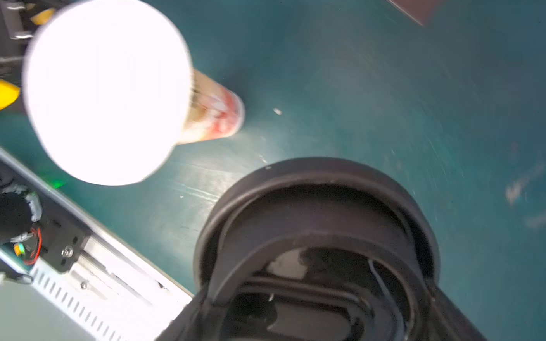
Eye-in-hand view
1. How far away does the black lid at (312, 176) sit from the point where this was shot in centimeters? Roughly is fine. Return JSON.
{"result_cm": 8}
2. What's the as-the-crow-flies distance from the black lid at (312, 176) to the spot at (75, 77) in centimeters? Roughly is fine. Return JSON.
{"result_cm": 19}
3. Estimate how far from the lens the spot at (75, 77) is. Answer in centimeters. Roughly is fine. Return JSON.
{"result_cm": 19}
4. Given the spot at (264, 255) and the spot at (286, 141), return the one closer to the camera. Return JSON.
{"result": "spot at (264, 255)"}
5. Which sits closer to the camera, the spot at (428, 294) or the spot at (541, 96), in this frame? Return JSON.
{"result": "spot at (428, 294)"}
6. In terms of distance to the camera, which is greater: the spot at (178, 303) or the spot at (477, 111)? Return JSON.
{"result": "spot at (178, 303)"}
